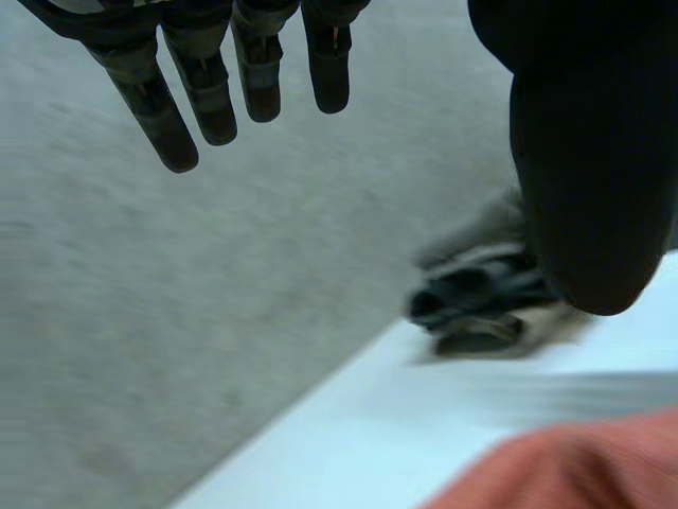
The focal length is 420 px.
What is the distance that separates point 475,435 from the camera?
38.4 cm

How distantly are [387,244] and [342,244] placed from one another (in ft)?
0.43

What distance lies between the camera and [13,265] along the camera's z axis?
52.2 centimetres

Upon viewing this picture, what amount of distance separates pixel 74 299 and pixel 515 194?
57.3 cm

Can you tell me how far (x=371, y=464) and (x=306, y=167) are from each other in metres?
0.60

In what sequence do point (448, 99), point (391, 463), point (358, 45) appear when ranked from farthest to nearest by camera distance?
point (448, 99), point (358, 45), point (391, 463)

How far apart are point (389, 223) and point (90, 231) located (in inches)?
24.03

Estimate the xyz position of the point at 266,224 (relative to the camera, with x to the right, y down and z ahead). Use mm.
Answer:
(-136, -62, 767)

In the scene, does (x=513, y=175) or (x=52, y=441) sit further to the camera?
(x=513, y=175)

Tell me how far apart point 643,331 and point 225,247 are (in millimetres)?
587

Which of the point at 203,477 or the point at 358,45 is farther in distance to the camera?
the point at 358,45

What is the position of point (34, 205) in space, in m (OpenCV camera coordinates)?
(-0.409, -0.071, 0.552)

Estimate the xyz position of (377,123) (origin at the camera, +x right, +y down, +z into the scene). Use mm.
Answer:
(94, -336, 1036)

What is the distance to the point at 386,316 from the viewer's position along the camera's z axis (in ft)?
2.93

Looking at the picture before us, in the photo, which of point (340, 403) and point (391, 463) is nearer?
point (391, 463)

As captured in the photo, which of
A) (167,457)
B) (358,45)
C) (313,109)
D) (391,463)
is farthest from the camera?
(358,45)

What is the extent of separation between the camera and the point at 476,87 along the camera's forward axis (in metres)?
1.40

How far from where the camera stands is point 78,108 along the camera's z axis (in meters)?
0.62

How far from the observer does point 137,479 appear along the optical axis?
547 mm

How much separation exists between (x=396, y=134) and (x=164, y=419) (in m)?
0.83

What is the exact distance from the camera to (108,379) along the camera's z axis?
1.822 feet

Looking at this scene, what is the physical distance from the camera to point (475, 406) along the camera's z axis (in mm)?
431

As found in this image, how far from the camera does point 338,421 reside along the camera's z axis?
559 millimetres
